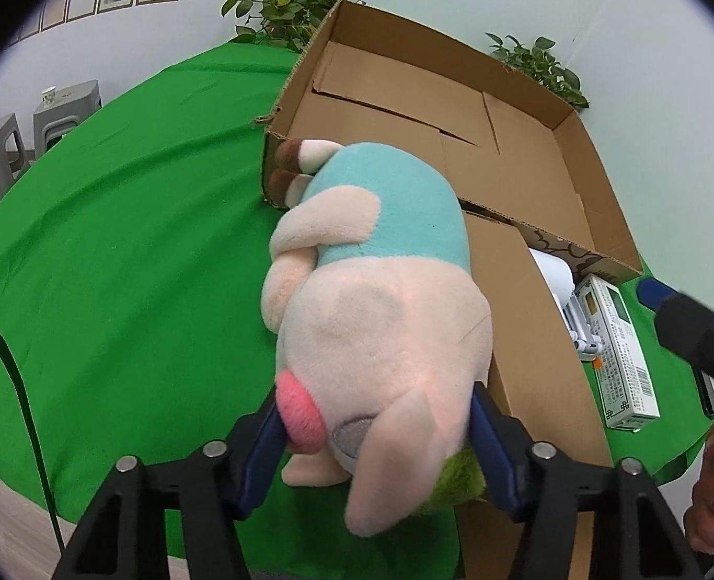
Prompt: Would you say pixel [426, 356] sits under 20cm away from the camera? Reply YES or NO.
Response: YES

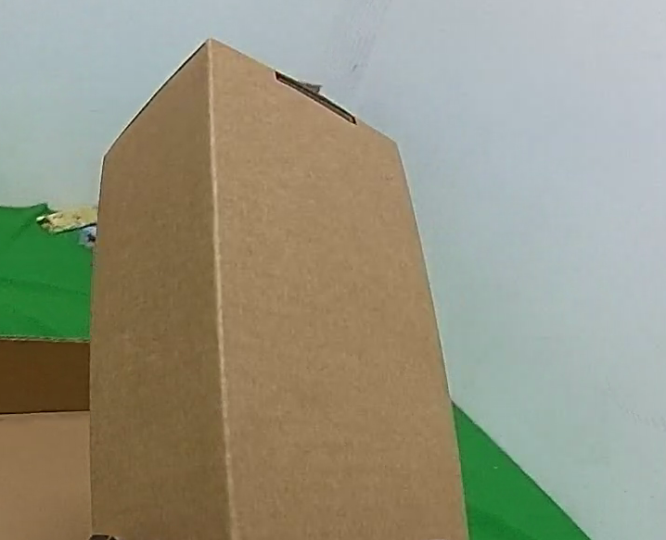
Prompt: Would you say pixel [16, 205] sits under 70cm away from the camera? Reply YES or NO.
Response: NO

